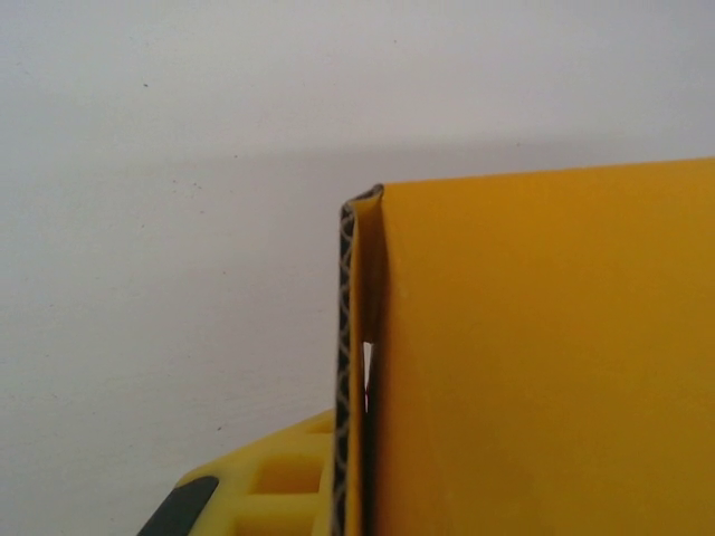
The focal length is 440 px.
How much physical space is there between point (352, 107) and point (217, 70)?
81 mm

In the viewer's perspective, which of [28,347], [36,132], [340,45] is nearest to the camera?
[28,347]

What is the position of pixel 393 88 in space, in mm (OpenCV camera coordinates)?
(26, -116, 282)

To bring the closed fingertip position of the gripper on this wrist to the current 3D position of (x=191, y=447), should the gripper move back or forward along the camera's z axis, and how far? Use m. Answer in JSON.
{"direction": "forward", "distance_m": 0.076}

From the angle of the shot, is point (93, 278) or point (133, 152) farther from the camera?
point (133, 152)

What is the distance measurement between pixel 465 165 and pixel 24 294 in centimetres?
23.5

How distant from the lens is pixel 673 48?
38.8 centimetres

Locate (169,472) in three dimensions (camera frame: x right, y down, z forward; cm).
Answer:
(-7.0, 7.7, 16.4)

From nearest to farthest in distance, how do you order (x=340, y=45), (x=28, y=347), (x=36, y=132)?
(x=28, y=347), (x=36, y=132), (x=340, y=45)

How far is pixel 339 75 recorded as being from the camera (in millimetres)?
275

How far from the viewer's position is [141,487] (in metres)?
0.160

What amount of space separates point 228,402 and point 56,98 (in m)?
0.177

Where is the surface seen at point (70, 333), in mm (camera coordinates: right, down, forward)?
(-115, 26, 176)

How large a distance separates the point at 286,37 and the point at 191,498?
284 mm

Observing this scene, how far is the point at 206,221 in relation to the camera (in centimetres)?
21.1

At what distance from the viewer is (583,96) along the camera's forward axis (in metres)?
0.329

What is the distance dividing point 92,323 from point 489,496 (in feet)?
0.586

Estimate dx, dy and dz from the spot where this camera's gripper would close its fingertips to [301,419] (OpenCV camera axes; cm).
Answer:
(-2.4, 2.9, 9.0)

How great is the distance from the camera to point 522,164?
0.921ft

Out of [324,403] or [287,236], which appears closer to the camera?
[324,403]

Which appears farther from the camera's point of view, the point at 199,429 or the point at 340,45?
the point at 340,45

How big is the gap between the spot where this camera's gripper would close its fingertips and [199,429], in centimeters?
10.5

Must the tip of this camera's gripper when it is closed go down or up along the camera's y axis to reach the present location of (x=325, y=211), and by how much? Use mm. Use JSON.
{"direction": "up", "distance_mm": 64}

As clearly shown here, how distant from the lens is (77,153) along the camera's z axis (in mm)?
210

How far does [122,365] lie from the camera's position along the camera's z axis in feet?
0.576

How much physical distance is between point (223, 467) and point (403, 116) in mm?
247

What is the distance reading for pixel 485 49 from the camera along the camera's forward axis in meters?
0.324
